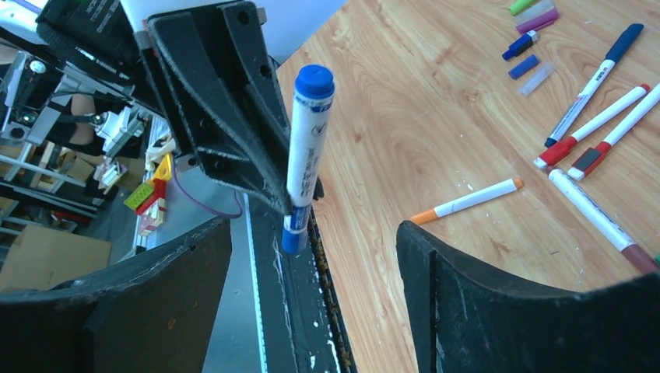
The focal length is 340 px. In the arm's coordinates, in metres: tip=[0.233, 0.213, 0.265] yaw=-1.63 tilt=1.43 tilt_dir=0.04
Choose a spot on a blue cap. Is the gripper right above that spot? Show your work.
Blue cap: pixel (314, 81)
Spot straight below the gripper: (478, 305)
Error right in the image: about 0.034 m (measured parallel to the ground, though from here the point appears left of the landing spot)
Error up in the image: about 0.034 m
Image right, in the arm's axes = (cos(yaw), sin(yaw)) = (cos(-1.63), sin(-1.63)) = (-0.059, -0.998)
Image up, in the arm's axes = (-sin(yaw), cos(yaw)) = (0.998, -0.059)
Move = error right * image right + error up * image up = 0.034 * (-0.059, -0.998) + 0.034 * (0.998, -0.059) = (0.032, -0.036) m
Target = tip + move = (0.233, 0.213) + (0.032, -0.036) = (0.265, 0.177) m
Distance to move = sqrt(0.032^2 + (-0.036)^2) = 0.048 m
Lined up (within 0.02 m)? 0.048 >= 0.02, so no
